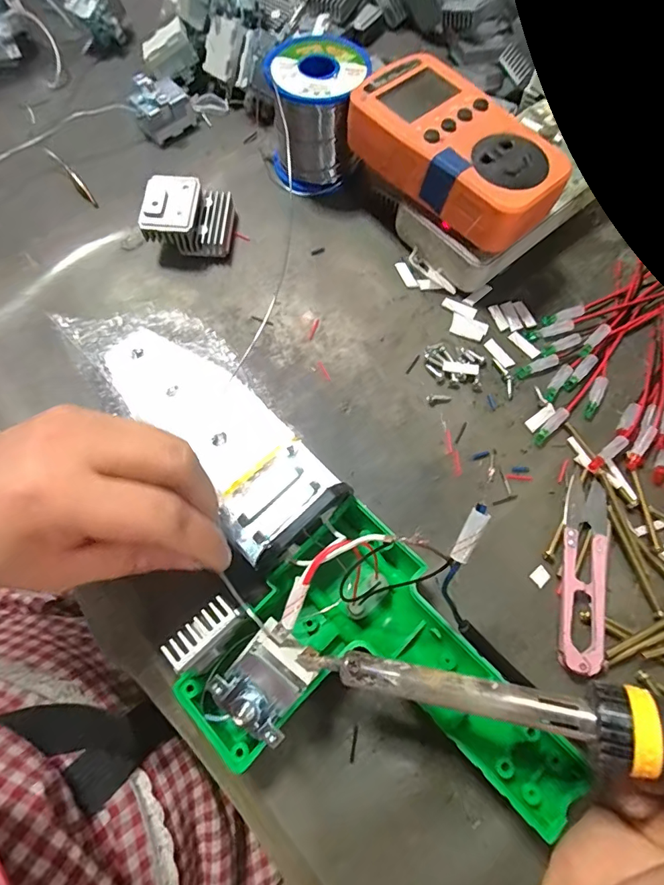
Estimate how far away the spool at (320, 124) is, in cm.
30.7
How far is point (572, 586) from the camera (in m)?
0.228
